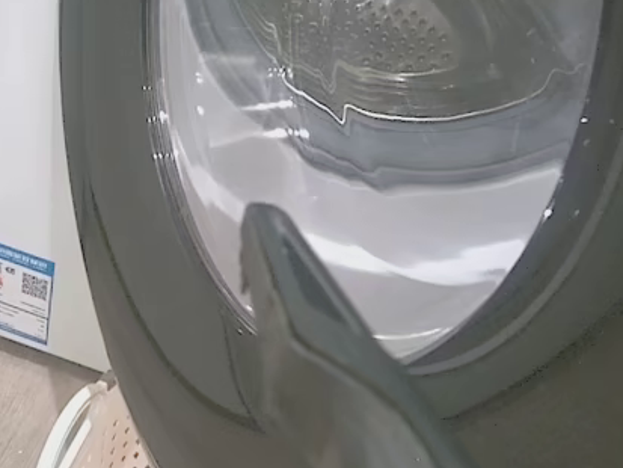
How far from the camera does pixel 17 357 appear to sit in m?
0.750

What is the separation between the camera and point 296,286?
93 millimetres

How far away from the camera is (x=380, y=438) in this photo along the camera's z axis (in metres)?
0.076

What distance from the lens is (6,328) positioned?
2.373 ft

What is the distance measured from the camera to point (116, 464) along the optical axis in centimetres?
62.1

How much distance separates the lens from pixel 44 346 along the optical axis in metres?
0.727

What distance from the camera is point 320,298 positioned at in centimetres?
9.2
